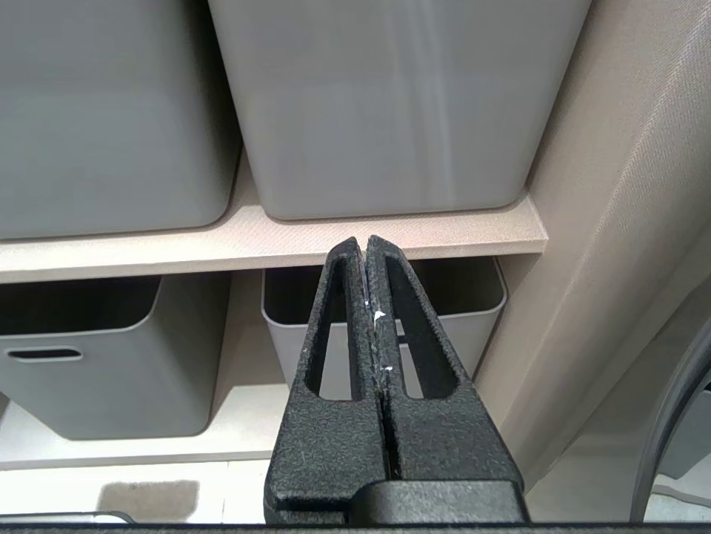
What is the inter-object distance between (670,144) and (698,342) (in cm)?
10.9

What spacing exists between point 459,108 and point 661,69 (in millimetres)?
116

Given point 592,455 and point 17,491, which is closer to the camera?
point 592,455

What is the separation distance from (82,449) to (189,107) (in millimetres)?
610

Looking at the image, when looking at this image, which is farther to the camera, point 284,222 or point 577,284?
point 284,222

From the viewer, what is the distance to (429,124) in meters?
0.340

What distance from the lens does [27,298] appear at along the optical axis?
61.1 centimetres

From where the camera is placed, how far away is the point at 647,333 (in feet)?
0.986

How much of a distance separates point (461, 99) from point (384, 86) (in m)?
0.055

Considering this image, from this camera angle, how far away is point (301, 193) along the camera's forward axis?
386mm

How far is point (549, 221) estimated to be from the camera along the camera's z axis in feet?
1.307

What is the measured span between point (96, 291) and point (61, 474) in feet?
0.939

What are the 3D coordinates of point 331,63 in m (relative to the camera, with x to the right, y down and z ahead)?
(-0.016, -0.128, 0.299)

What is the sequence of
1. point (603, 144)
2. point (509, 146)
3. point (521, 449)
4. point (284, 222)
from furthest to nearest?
point (521, 449), point (284, 222), point (509, 146), point (603, 144)

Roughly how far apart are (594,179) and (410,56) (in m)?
0.147

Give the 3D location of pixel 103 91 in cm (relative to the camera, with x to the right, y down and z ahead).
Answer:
(-16.6, -11.5, 30.1)

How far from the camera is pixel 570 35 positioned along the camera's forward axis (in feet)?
0.986

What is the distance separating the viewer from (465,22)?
287mm

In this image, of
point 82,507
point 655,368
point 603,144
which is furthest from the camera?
point 82,507

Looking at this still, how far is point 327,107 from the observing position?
0.324 meters

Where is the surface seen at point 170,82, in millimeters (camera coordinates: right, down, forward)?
(-123, -121, 305)

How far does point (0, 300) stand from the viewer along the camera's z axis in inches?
22.35

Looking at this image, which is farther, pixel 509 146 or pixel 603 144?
pixel 509 146
